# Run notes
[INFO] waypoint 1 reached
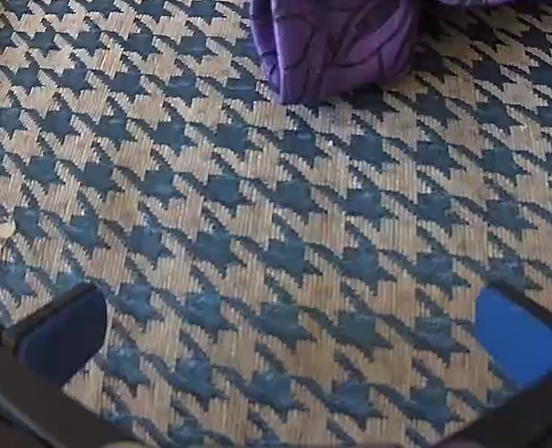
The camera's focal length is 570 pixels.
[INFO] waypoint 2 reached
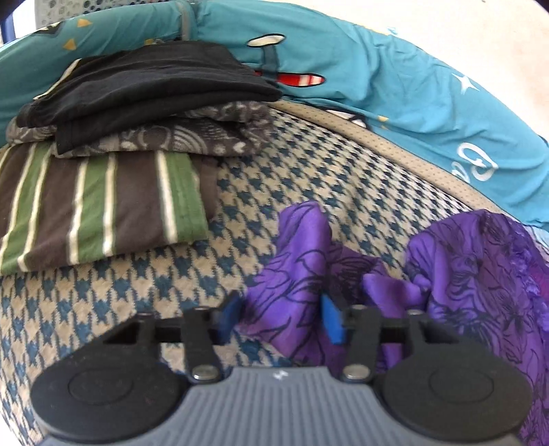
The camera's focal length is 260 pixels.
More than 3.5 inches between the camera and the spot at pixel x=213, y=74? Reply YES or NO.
YES
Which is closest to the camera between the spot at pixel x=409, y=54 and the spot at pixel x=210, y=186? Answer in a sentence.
The nearer one is the spot at pixel x=210, y=186.
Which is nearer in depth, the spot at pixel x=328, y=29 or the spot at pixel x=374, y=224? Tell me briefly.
Should be the spot at pixel x=374, y=224.
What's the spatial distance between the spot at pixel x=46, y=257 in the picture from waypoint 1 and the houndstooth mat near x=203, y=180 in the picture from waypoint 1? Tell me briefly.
About 2.5 inches.
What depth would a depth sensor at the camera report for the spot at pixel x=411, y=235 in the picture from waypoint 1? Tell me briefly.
About 7.4 inches.
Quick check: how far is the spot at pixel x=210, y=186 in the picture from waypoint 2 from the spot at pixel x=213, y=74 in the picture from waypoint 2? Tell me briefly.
4.6 inches
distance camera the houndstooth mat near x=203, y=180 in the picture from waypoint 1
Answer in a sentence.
It's roughly 8.0 inches from the lens.
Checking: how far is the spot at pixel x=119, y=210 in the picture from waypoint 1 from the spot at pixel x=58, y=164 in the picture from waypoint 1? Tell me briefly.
roughly 1.3 inches
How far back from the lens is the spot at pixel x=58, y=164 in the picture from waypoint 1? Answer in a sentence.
Its depth is about 8.2 inches.
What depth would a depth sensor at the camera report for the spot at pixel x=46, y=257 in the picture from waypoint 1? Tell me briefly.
About 7.6 inches from the camera.
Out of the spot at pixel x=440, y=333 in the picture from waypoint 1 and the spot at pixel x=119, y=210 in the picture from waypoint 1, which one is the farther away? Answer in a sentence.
My answer is the spot at pixel x=119, y=210 in the picture from waypoint 1.
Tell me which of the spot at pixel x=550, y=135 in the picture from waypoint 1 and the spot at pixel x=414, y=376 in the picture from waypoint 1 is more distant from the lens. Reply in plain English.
Probably the spot at pixel x=550, y=135 in the picture from waypoint 1.
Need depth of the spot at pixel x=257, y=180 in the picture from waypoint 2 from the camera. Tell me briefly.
About 9.8 inches from the camera.
